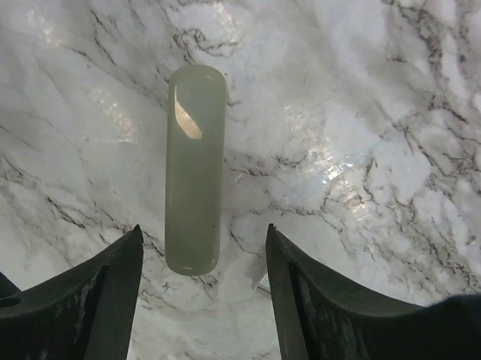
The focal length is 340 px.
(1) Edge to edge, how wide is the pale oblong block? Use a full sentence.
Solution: The pale oblong block measures 2.6 cm across.
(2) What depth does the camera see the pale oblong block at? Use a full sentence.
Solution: The pale oblong block has a depth from the camera of 15.6 cm.
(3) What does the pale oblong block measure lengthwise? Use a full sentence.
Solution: The length of the pale oblong block is about 10.0 cm.
